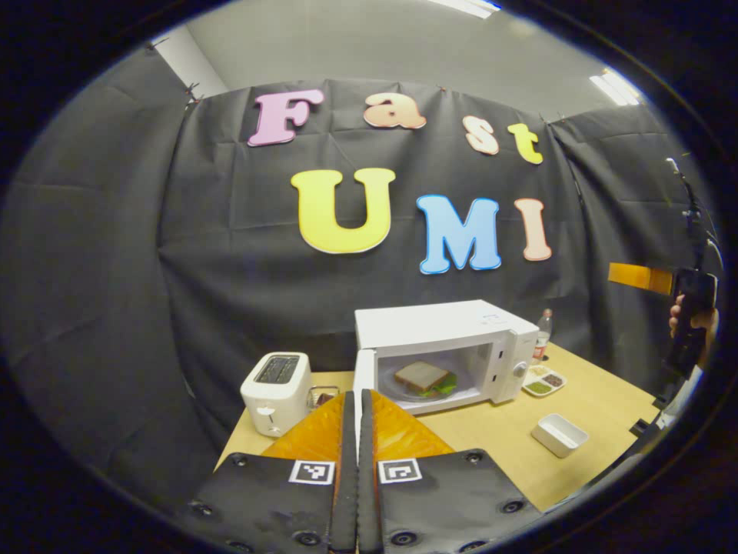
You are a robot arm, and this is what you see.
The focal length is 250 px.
Which one is closer to the lens, the spot at (538, 408) or the spot at (493, 240), in this image?
=> the spot at (538, 408)
Looking at this photo, what's the depth of the spot at (363, 126)? A rough figure will do.
=> 0.78 meters
Which of the spot at (467, 187) and the spot at (267, 132) is the camera farther from?
=> the spot at (467, 187)
